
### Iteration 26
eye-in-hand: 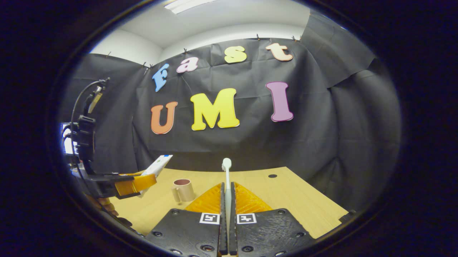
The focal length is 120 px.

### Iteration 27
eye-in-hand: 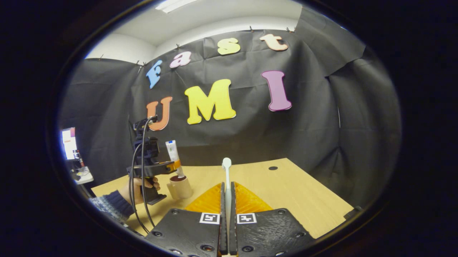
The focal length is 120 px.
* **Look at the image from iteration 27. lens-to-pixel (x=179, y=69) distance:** 0.85 m
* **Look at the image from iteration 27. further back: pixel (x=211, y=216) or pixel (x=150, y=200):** Pixel (x=150, y=200)
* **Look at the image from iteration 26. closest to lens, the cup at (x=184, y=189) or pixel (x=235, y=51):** The cup at (x=184, y=189)
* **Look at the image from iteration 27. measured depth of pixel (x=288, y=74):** 0.62 m
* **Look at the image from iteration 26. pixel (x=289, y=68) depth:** 0.67 m
